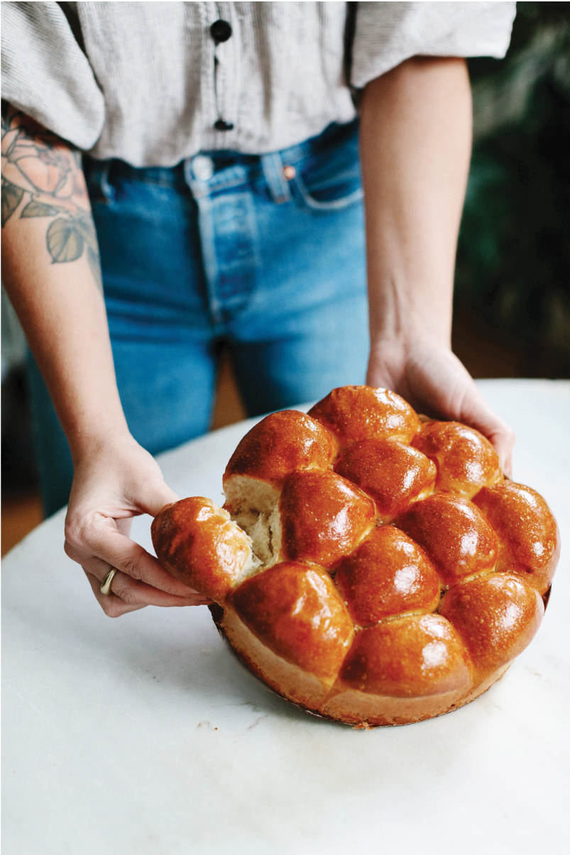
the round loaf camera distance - 47 centimetres
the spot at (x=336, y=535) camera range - 48 centimetres
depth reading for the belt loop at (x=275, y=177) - 71 centimetres
